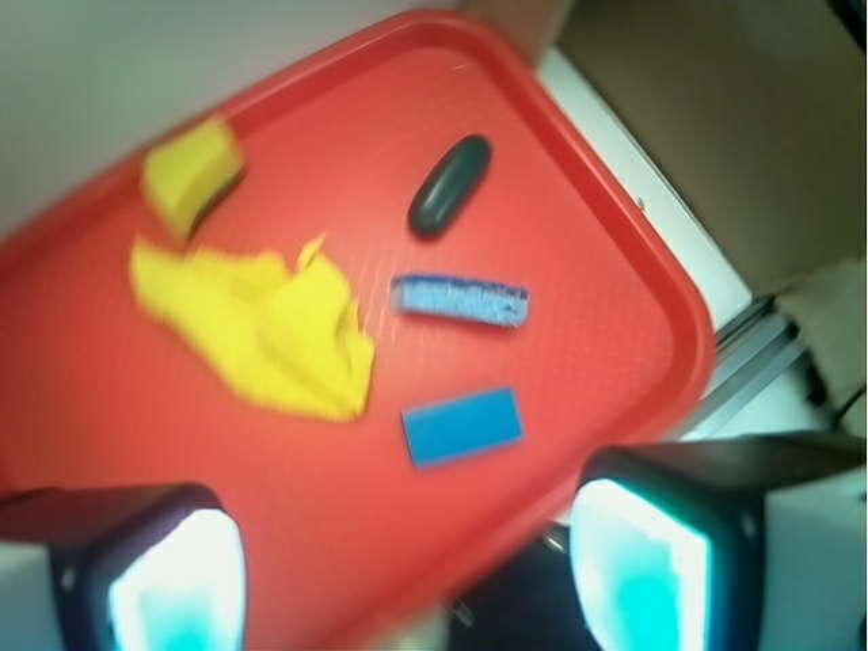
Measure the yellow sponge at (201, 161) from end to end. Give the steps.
True size ≈ 6.3 cm
Edge pixels: (154, 209), (231, 131)
Apparent size = √((231 - 154)² + (209 - 131)²) = 110 px
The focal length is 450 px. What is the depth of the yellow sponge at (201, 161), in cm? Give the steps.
Depth = focal length · true size / apparent size = 450 · 6.3 / 110 = 25.8 cm
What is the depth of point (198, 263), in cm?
25.6
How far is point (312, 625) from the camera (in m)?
0.235
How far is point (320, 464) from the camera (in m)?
0.248
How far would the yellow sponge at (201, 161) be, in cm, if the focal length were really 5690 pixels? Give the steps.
Depth = focal length · true size / apparent size = 5690 · 6.3 / 110 = 325.9 cm
